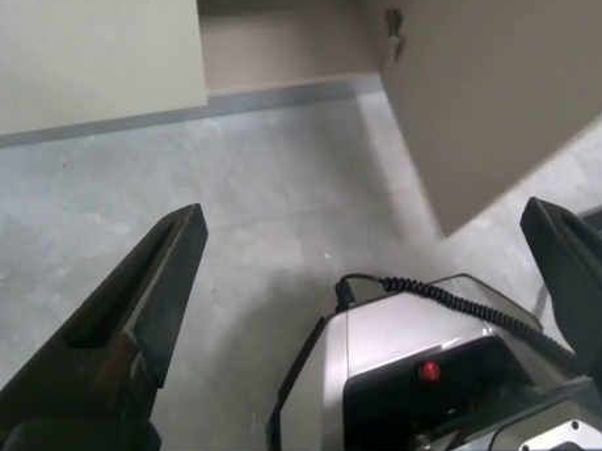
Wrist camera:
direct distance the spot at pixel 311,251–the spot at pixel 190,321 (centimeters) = 26.9
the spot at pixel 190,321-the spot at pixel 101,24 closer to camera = spot at pixel 101,24
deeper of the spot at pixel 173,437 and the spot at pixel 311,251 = spot at pixel 311,251
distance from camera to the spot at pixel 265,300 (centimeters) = 82.8
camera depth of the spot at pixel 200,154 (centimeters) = 92.8
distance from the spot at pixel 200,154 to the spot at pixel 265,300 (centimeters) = 34.5
